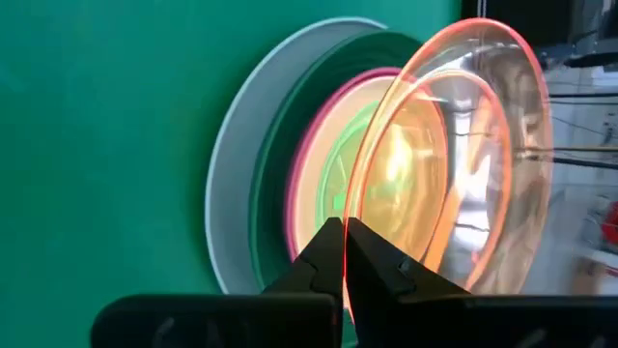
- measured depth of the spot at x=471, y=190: 6 inches.
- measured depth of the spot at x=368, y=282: 3 inches.
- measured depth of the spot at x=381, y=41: 9 inches.
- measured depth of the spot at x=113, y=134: 6 inches.
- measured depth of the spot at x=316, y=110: 8 inches.
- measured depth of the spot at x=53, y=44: 5 inches.
